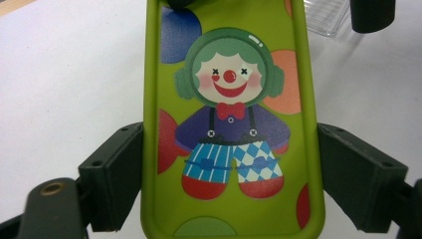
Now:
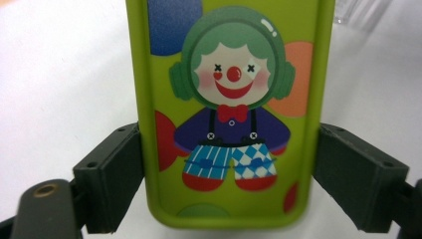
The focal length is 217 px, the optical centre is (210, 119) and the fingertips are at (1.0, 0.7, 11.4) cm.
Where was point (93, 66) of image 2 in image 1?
[96, 71]
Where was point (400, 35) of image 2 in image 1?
[383, 48]
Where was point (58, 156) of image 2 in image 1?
[62, 157]
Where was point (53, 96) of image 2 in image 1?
[58, 98]
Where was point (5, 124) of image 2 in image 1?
[12, 125]
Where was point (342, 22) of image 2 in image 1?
[331, 35]
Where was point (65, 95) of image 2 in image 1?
[69, 97]
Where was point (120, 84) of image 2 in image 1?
[122, 87]
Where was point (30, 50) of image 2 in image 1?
[37, 55]
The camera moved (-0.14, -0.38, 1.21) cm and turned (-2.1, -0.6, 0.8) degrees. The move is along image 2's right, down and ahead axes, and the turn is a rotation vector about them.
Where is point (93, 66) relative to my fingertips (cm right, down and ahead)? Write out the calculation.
In image 1: (96, 71)
Lens distortion: small
Corrected for the turn = (96, 71) rotated by (2.1, 0.6, -0.8) degrees = (97, 64)
Shift in x = 97 − 93 = 4 px, too small to triangulate
Depth by eye ≈ 21.0 cm
Right of the camera ≈ -11.5 cm
Down from the camera ≈ -5.2 cm
From the fingertips = (right, down, depth) − fingertips = (-11.5, -5.2, 21.0) − (1.0, 0.7, 11.4) = (-12.5, -5.9, 9.6) cm
Between the fingers? no
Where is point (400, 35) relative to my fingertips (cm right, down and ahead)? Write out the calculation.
In image 1: (383, 48)
Lens distortion: small
Corrected for the turn = (383, 48) rotated by (2.1, 0.6, -0.8) degrees = (388, 36)
Shift in x = 388 − 400 = -12 px
Pixels from centre = 388 − 210 = 178 px
Depth = (focal length × move right − pixels from centre × move ahead) ÷ shift = (217 × (-0.14) − 178 × 1.21) ÷ (-12) = (-30.38 − 215.38) ÷ (-12) = -245.76 ÷ (-12) = 20.5 cm
Right of the camera ≈ 18.1 cm
Down from the camera ≈ -8.0 cm
From the fingertips = (right, down, depth) − fingertips = (18.1, -8.0, 20.5) − (1.0, 0.7, 11.4) = (17.1, -8.7, 9.1) cm
Between the fingers? no
